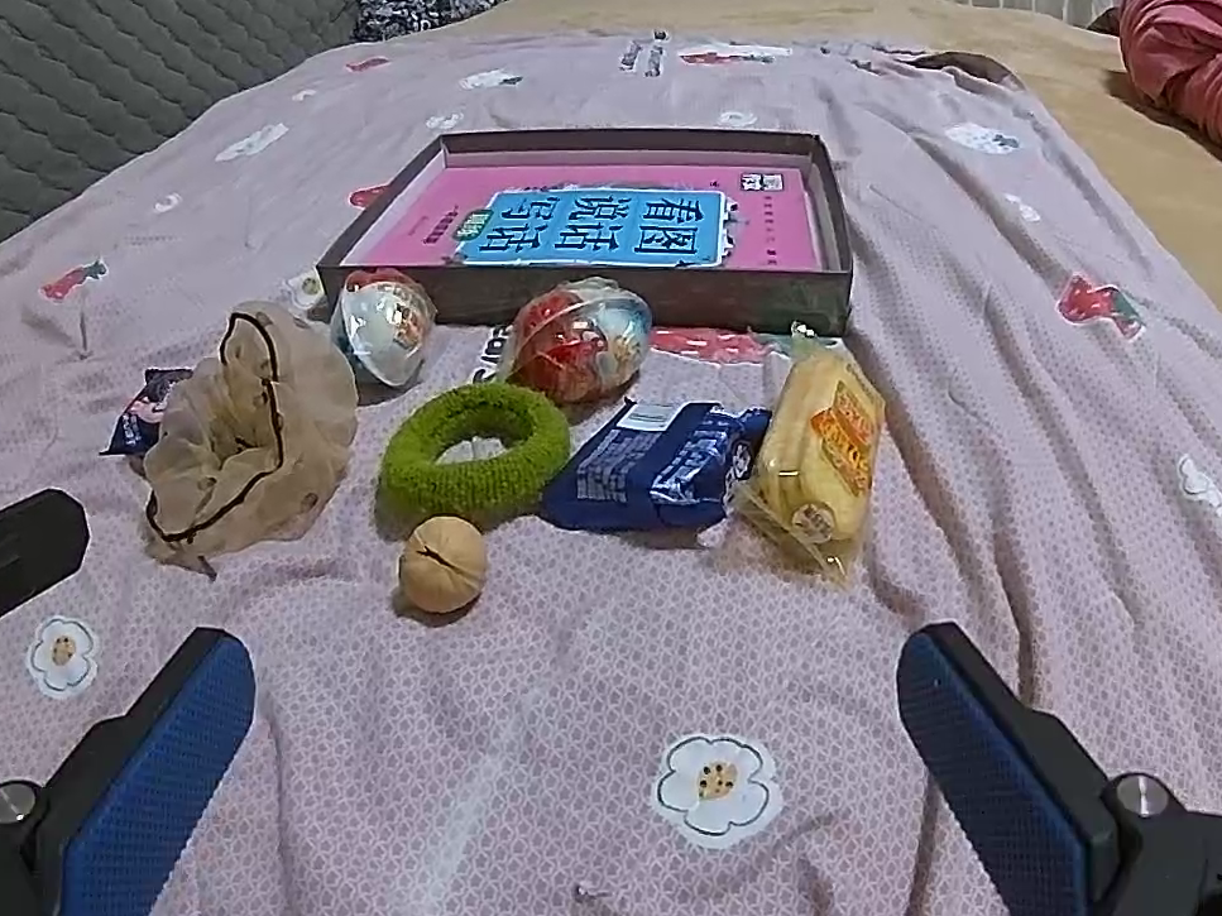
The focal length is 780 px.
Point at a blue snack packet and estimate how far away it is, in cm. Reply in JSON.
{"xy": [659, 483], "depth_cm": 26.4}
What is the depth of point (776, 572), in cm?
25.5
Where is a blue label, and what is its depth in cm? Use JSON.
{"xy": [589, 228], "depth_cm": 50.4}
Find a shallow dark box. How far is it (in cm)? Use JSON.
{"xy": [755, 298], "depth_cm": 39.7}
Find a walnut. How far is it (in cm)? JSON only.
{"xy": [440, 565], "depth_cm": 24.3}
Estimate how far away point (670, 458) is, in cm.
27.4
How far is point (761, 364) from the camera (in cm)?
37.0
